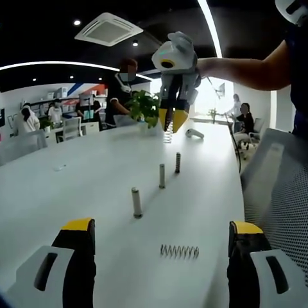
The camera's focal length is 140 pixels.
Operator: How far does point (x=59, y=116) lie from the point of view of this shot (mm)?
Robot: 3181
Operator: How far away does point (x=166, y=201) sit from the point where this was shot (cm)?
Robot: 26.7
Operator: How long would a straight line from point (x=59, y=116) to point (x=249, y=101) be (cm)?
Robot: 614.9
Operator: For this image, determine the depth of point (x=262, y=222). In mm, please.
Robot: 167
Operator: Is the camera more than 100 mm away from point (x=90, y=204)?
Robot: Yes.
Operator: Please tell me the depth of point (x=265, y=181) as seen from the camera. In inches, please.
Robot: 9.3
